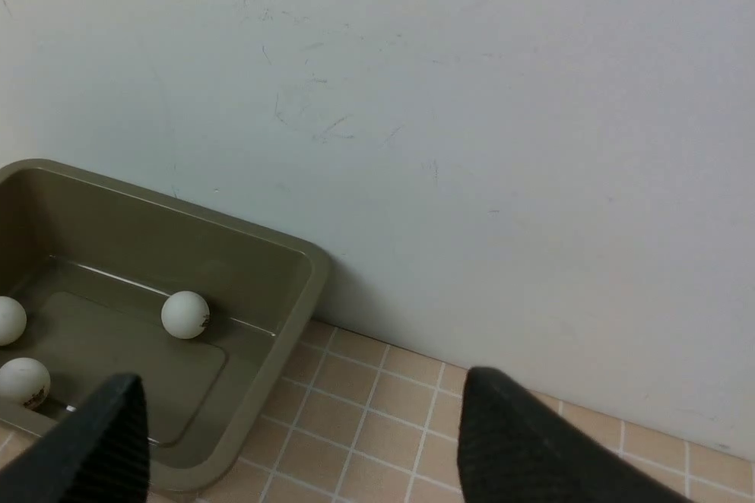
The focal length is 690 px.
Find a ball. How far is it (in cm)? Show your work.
Position in the image: (185, 314)
Edge pixels: (168, 332), (202, 298)
Size in the image = sqrt((202 - 168)^2 + (332 - 298)^2) = 48 px
Physical size: about 3.9 cm
Distance = focal length * physical size / size in the image = 690 * 3.9 / 48 = 56.1 cm
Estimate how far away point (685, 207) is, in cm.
42.5
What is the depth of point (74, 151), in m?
0.595
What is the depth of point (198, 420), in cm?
53.1
